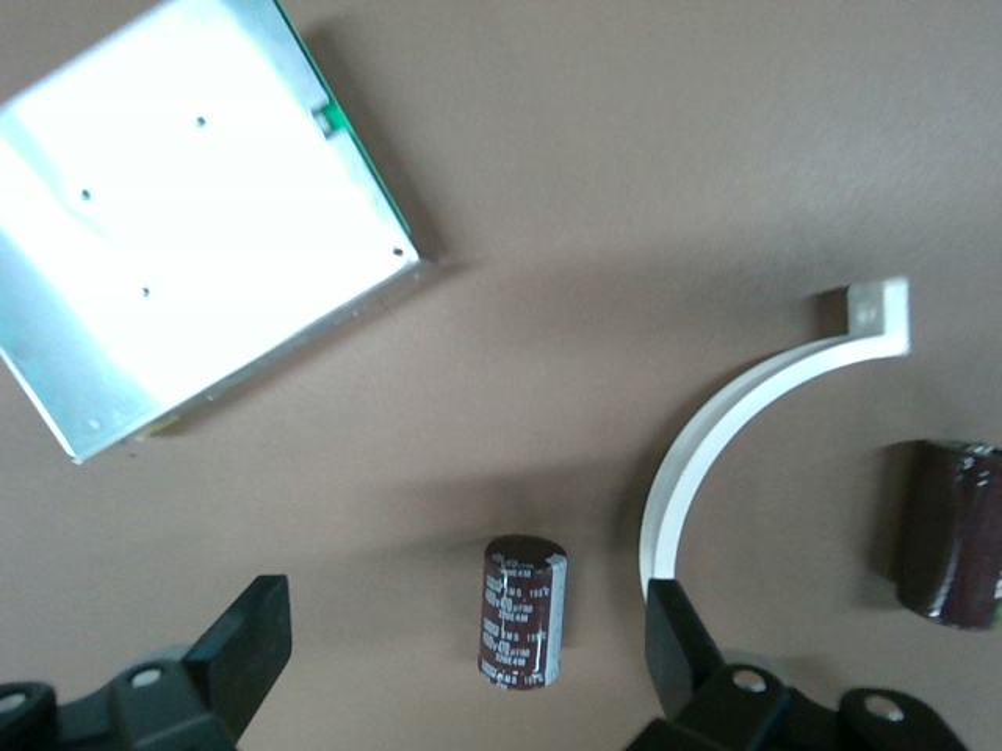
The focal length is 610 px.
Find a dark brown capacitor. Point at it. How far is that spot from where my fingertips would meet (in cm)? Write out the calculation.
Where the fingertips would meet: pixel (468, 611), depth ≈ 16.4 cm
Dark brown capacitor: pixel (951, 524), depth ≈ 20.9 cm
Ahead = object depth − fingertip depth = 20.9 − 16.4 = 4.5 cm
Right of the fingertips ≈ 16.5 cm
Down from the fingertips ≈ -1.3 cm
Straight-line distance = √(ahead² + right² + down²) = √(4.5² + 16.5² + (-1.3)²) = 17.2 cm
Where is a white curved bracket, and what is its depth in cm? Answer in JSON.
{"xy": [879, 304], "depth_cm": 19.9}
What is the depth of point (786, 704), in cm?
9.9
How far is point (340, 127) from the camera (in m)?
0.178
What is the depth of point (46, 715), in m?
0.098
